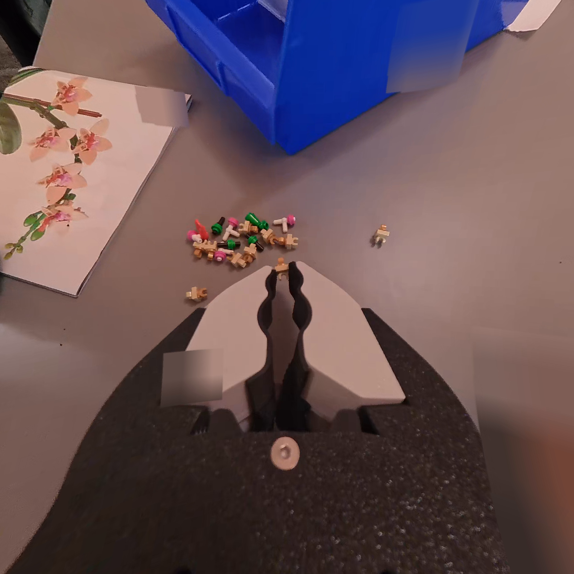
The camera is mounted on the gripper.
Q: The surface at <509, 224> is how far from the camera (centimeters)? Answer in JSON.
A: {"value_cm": 16.9}
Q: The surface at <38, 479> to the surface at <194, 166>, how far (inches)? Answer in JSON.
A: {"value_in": 8.8}
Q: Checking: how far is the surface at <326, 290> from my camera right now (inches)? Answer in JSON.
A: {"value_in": 4.1}
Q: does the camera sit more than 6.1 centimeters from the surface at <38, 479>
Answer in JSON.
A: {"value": true}
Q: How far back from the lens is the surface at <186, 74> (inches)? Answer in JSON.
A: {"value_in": 9.2}
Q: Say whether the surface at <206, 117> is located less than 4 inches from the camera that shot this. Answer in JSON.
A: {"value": false}
